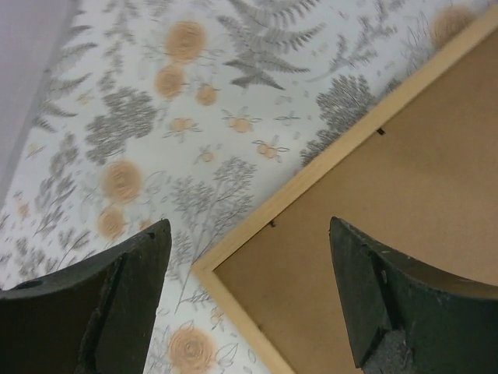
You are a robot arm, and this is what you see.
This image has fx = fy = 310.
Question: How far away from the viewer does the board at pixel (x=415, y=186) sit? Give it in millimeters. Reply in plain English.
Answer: The board appears at a camera distance of 251 mm.

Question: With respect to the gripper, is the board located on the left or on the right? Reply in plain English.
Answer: Horizontally, the board is offset from the gripper to the right.

